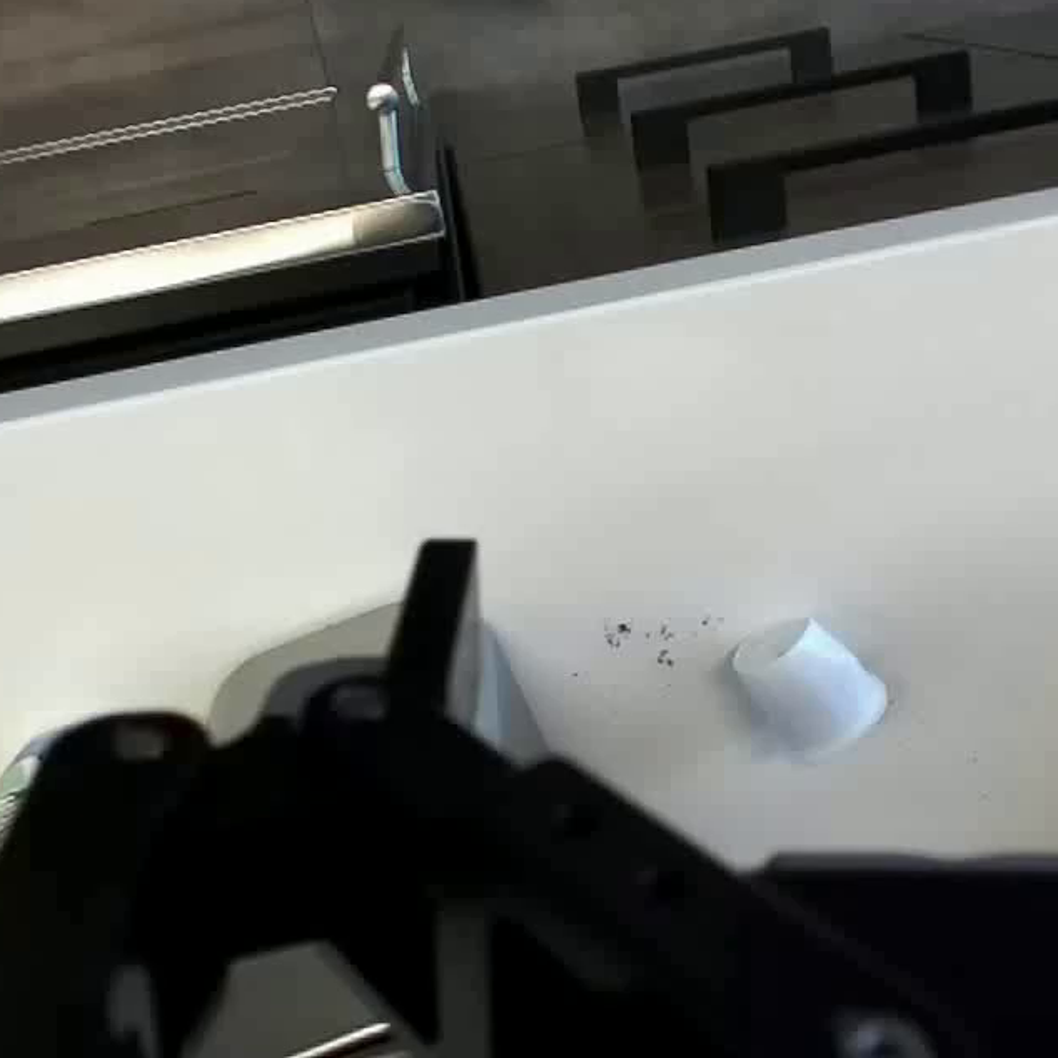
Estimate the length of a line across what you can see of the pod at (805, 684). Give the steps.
Physical size: about 5.6 cm
Edges: (774, 625), (838, 748)
Apparent size = sqrt((838 - 774)^2 + (748 - 625)^2) = 139 px
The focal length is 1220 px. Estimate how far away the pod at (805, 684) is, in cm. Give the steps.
Distance from the camera = focal length * physical size / apparent size = 1220 * 5.6 / 139 = 49.2 cm
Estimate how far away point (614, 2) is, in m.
1.681
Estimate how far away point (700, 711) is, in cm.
52.3
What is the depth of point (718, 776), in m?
0.538
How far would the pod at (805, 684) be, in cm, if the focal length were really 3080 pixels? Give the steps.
Distance from the camera = focal length * physical size / apparent size = 3080 * 5.6 / 139 = 124.1 cm
